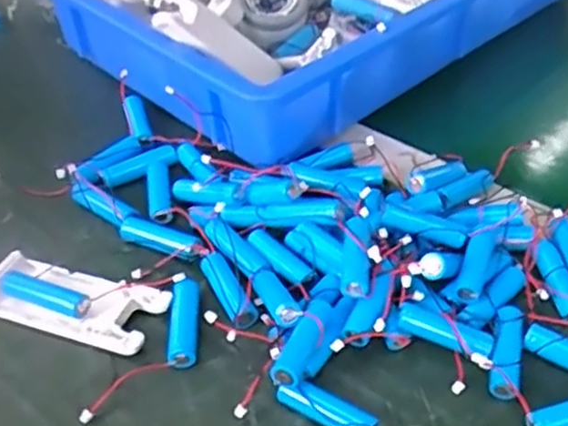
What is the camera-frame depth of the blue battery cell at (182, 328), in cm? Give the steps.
Opposite edges: (187, 277), (180, 369)
Real size parallel to the image plane ≈ 4.9 cm
Apparent size = sqrt((187 - 180)^2 + (369 - 277)^2) = 92 px
Focal length ≈ 720 px
Depth = focal length * real size / apparent size = 720 * 4.9 / 92 = 38.3 cm
